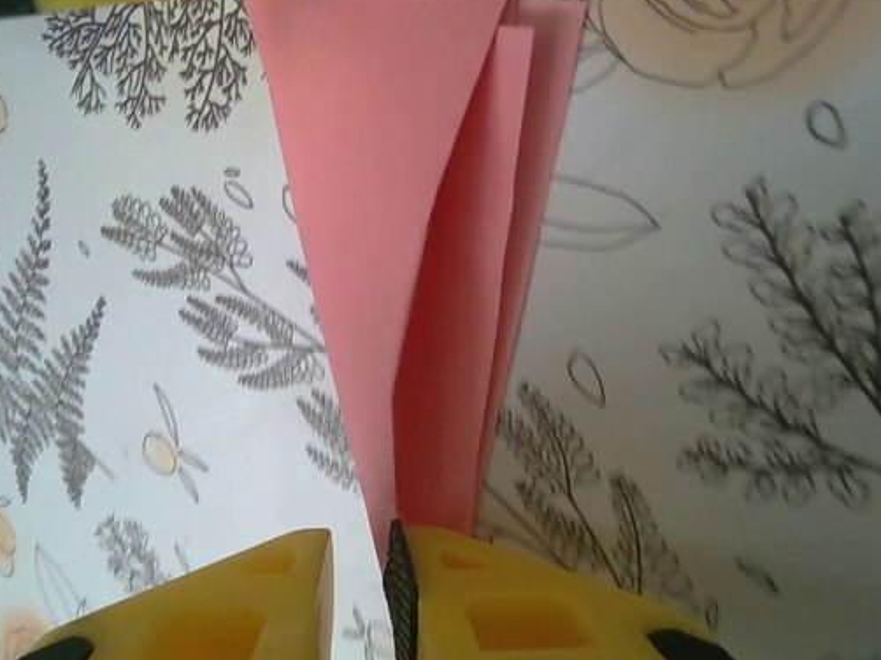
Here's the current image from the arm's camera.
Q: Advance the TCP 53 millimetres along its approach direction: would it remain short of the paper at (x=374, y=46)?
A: No.
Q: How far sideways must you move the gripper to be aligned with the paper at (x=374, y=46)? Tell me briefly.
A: Roughly 1 millimetre right for the paper at (x=374, y=46).
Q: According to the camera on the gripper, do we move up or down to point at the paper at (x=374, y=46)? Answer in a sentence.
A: Head up to aim at the paper at (x=374, y=46).
